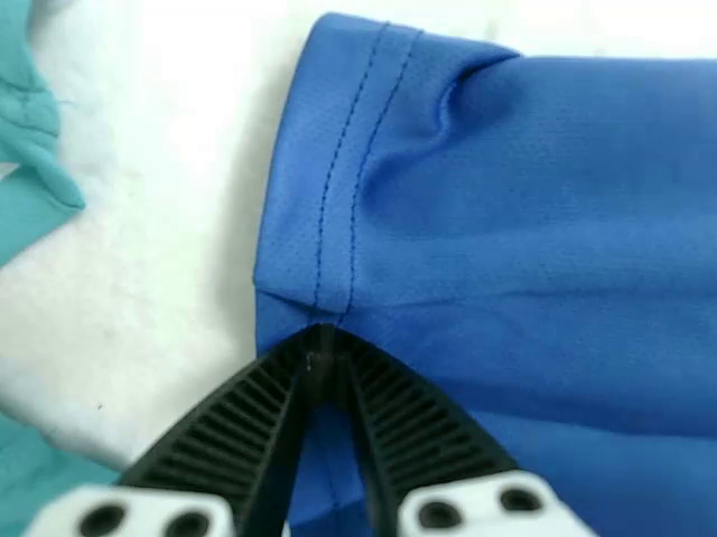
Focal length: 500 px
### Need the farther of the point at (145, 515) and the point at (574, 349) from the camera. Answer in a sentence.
As for the point at (145, 515) and the point at (574, 349), the farther away is the point at (574, 349).

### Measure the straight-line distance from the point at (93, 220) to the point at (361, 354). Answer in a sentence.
The real-world distance between the point at (93, 220) and the point at (361, 354) is approximately 2.9 in.

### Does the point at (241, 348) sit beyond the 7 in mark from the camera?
No

